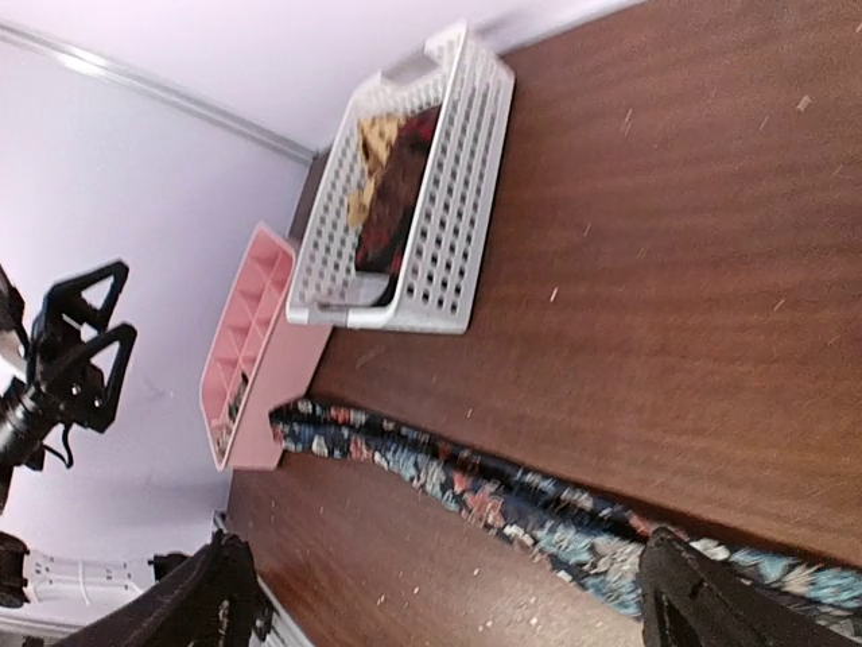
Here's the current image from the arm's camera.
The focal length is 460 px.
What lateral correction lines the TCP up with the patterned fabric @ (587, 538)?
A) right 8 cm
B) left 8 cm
A
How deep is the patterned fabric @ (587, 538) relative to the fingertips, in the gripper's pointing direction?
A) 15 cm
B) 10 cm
B
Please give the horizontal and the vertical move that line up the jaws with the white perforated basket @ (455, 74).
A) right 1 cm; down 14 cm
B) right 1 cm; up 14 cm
B
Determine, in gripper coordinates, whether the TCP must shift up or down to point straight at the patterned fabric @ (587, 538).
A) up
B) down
B
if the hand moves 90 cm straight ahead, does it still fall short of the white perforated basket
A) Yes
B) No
B
